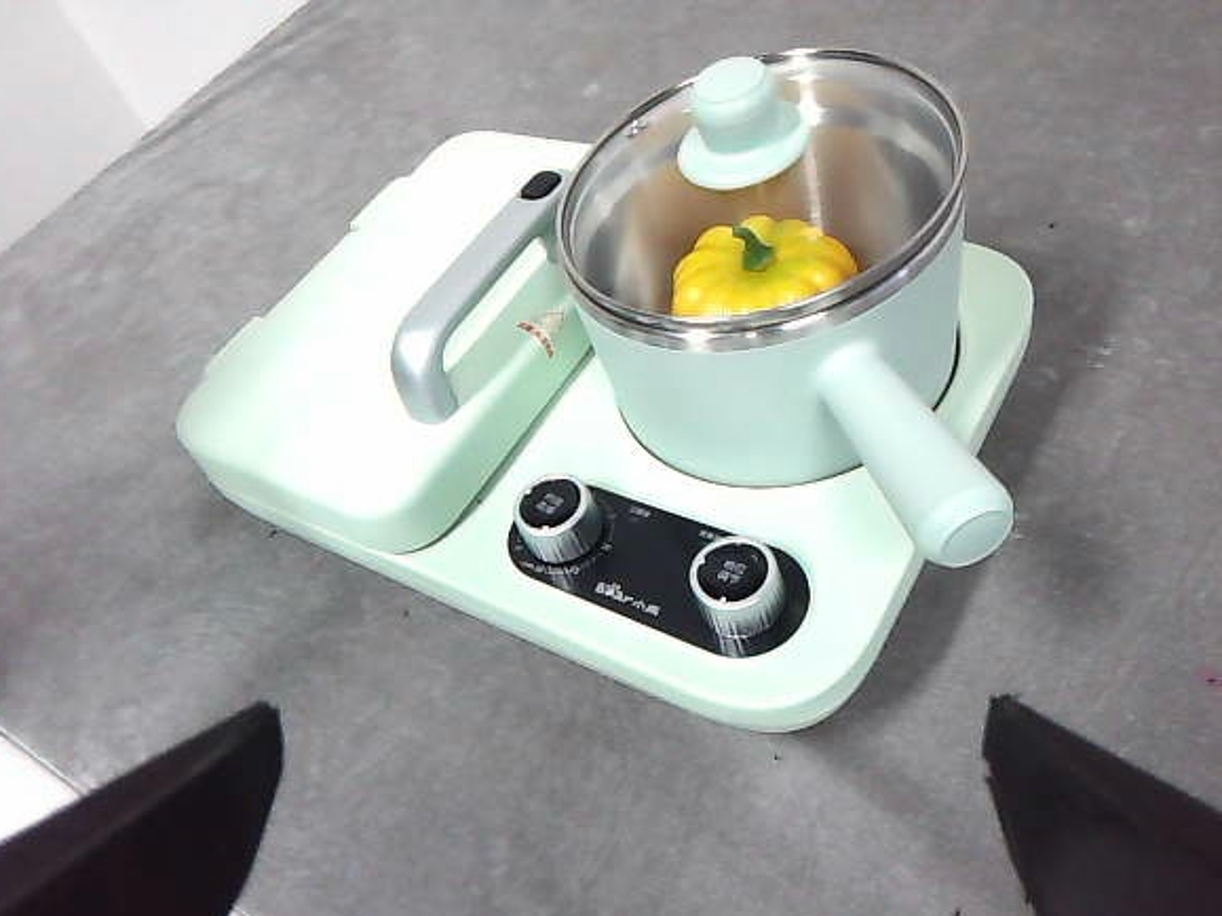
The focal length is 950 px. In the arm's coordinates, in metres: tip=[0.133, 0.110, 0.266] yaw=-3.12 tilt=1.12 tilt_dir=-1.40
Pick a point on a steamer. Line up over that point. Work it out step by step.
Steamer: at (773, 361)
Where the gripper would land: below the image
Offset right in the image ≈ 0.016 m
Offset up in the image ≈ 0.196 m
Image right, in the arm's axes = (cos(yaw), sin(yaw)) = (cos(-3.12), sin(-3.12)) = (-1.000, -0.022)
Image up, in the arm's axes = (-sin(yaw), cos(yaw)) = (0.022, -1.000)
Move = offset right * image right + offset up * image up = 0.016 * (-1.000, -0.022) + 0.196 * (0.022, -1.000) = (-0.012, -0.196) m
Goal = tip + move = (0.133, 0.110) + (-0.012, -0.196) = (0.121, -0.086) m
Distance to move = sqrt((-0.012)^2 + (-0.196)^2) = 0.196 m
Already lined up (within 0.02 m)? 0.196 >= 0.02, so no
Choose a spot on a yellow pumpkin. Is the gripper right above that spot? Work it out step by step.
Yellow pumpkin: at (760, 264)
Where the gripper would land: below the image
Offset right in the image ≈ 0.016 m
Offset up in the image ≈ 0.274 m
Image right, in the arm's axes = (cos(yaw), sin(yaw)) = (cos(-3.12), sin(-3.12)) = (-1.000, -0.022)
Image up, in the arm's axes = (-sin(yaw), cos(yaw)) = (0.022, -1.000)
Move = offset right * image right + offset up * image up = 0.016 * (-1.000, -0.022) + 0.274 * (0.022, -1.000) = (-0.010, -0.274) m
Goal = tip + move = (0.133, 0.110) + (-0.010, -0.274) = (0.123, -0.164) m
Distance to move = sqrt((-0.010)^2 + (-0.274)^2) = 0.274 m
Lined up (within 0.02 m)? 0.274 >= 0.02, so no
